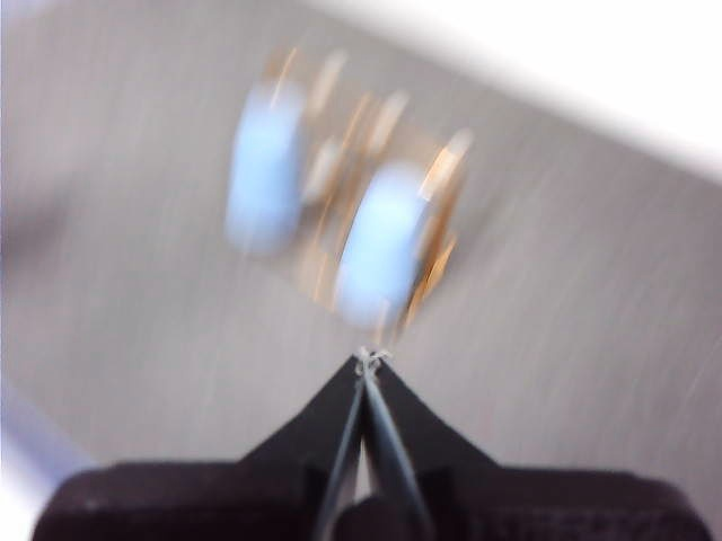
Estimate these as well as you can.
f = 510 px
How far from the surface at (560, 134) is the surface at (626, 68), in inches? 5.0 inches
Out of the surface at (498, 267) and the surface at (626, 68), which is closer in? the surface at (498, 267)
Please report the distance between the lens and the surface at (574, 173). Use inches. 28.1 inches
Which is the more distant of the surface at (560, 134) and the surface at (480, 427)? the surface at (560, 134)
